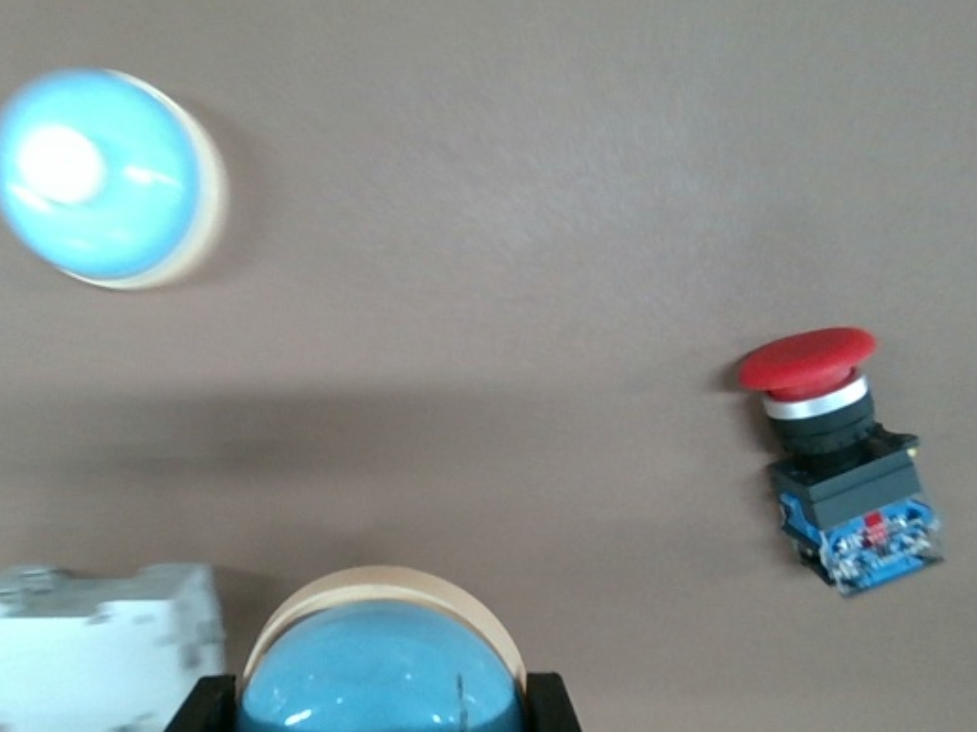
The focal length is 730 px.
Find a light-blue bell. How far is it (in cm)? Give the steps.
Pixel: (110, 185)
Edge pixels: (50, 263), (162, 95)
Apparent size = sqrt((162 - 50)**2 + (263 - 95)**2) = 202 px
Actual size ~ 5.9 cm
Distance = focal length * actual size / apparent size = 730 * 5.9 / 202 = 21.3 cm
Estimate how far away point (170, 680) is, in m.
0.227
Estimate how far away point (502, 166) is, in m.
0.232
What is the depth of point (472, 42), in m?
0.225
